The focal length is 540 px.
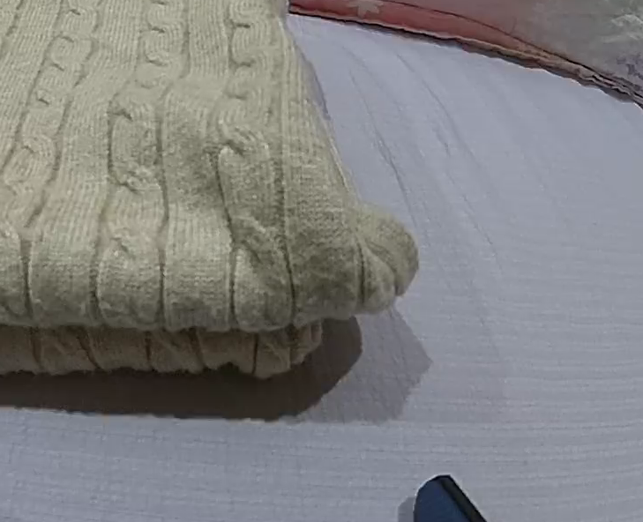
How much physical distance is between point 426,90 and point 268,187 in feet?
0.61

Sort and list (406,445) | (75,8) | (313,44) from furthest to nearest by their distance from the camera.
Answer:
(313,44) > (75,8) > (406,445)

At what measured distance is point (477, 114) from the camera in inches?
10.00

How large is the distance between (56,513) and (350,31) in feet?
0.94

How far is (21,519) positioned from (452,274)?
0.14 m

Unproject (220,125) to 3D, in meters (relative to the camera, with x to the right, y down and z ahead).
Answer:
(-0.019, -0.027, 0.104)

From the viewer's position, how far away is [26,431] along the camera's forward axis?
107mm

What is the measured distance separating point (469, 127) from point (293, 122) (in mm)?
157

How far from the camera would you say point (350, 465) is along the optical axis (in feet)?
0.39

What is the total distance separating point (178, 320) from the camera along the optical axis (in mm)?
98

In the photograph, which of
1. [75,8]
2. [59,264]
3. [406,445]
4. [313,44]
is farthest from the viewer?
[313,44]

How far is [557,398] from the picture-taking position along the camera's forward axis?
0.468 feet

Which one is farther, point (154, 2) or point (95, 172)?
point (154, 2)

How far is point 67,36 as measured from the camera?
0.14m

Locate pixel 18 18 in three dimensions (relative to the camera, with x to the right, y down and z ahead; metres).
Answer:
(-0.091, -0.083, 0.144)

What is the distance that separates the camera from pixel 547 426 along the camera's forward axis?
0.445ft

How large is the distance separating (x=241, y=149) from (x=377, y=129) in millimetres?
133

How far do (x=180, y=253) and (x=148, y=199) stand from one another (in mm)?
15

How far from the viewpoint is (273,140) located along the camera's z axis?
0.337 feet

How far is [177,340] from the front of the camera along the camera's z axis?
10.9 centimetres

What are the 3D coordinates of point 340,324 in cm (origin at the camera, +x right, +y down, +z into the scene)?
(0.5, 1.7, 14.7)

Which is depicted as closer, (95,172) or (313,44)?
(95,172)

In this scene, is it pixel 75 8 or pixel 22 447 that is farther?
pixel 75 8
